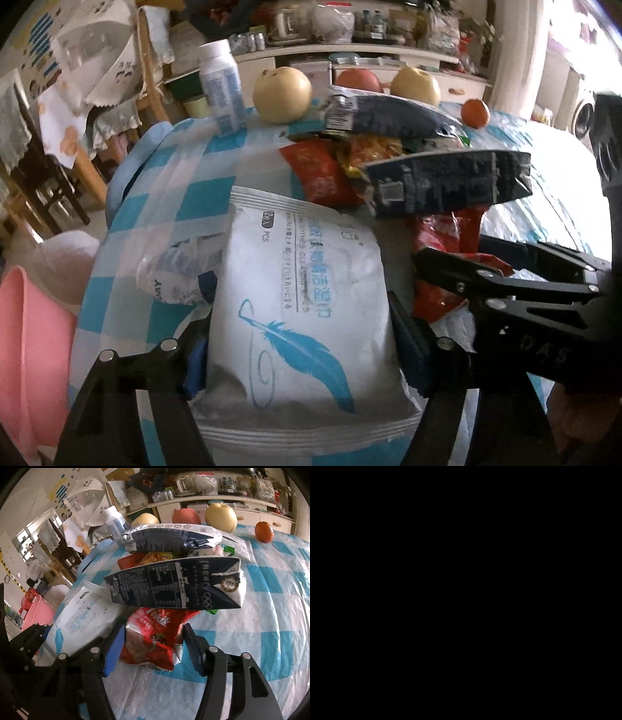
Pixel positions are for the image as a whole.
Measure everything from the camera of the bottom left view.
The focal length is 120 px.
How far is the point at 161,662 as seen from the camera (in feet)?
0.311

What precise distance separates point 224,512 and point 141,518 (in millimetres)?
200

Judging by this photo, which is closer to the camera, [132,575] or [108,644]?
[108,644]

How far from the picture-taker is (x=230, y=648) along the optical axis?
94 mm

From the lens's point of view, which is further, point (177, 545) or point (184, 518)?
point (184, 518)

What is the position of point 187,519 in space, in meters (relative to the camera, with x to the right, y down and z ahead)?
(0.072, -0.174, 0.225)

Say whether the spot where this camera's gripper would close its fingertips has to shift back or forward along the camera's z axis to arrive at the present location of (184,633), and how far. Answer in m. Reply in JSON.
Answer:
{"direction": "back", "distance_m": 0.024}

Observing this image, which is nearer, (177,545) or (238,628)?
(238,628)

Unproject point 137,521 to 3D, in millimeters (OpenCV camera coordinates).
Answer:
(-48, -194, 263)

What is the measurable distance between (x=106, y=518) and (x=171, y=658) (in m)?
0.349

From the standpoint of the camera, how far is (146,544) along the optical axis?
6.12 inches

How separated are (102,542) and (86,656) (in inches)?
18.93

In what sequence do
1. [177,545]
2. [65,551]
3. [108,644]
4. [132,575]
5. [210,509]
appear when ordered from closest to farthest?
[108,644]
[132,575]
[177,545]
[210,509]
[65,551]

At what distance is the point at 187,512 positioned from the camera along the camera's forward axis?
8.61 inches

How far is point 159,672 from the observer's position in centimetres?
10.4

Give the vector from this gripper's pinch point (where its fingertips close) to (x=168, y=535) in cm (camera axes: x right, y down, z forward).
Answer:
(1.5, -11.2, 0.4)

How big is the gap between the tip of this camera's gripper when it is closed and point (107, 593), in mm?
80

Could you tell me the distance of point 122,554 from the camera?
30.0 cm

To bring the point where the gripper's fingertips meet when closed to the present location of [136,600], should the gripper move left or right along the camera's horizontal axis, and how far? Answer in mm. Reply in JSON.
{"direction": "left", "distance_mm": 19}

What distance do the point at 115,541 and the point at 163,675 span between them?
13.72 inches

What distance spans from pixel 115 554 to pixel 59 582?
2488mm

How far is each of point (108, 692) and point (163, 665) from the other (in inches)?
3.24

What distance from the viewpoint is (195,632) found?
0.392 feet

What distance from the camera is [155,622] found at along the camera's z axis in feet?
0.377

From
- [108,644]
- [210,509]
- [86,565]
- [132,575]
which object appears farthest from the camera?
[86,565]

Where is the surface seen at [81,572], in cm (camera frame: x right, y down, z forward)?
(-26.2, -8.3, 35.3)

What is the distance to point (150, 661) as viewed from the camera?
0.100m
